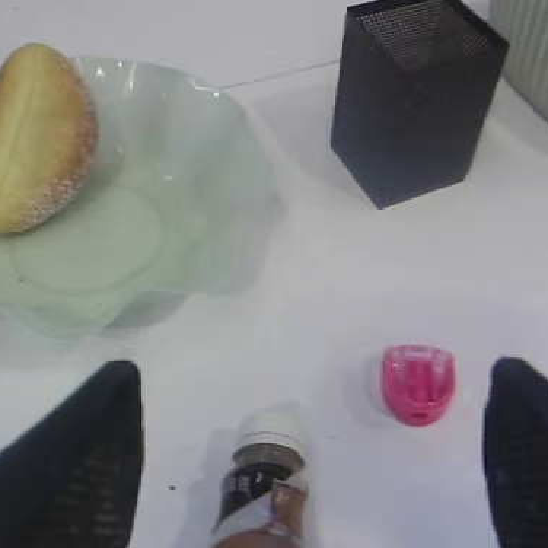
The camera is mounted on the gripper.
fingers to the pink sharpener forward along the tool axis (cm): 21.4
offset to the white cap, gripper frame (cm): 1.9 to the left; 12.8 down; 16.4 forward
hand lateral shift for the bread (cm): 15.3 to the left
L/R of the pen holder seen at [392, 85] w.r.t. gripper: right
